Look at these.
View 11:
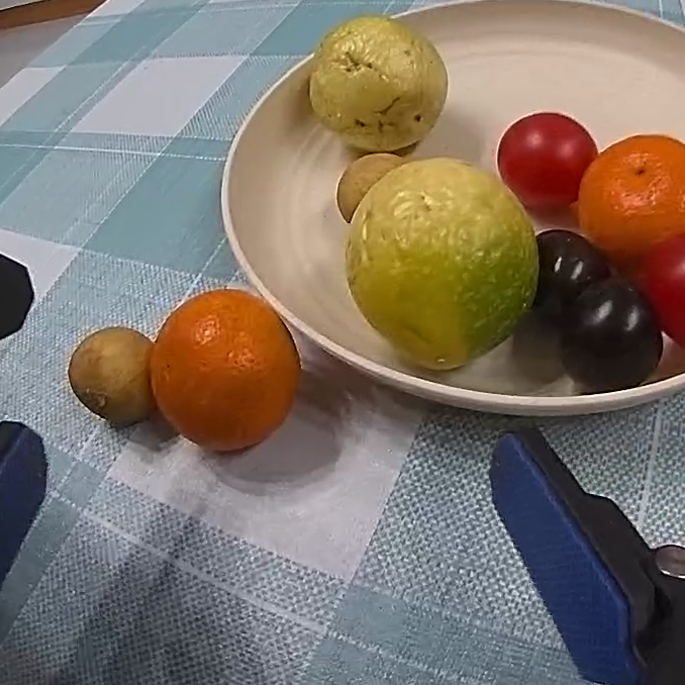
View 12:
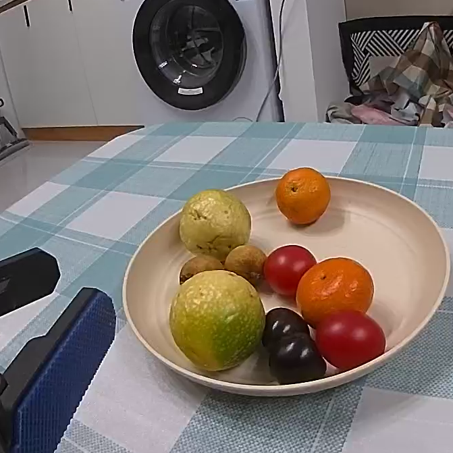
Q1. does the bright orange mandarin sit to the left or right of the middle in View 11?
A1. left

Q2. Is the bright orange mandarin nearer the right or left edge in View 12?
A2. right

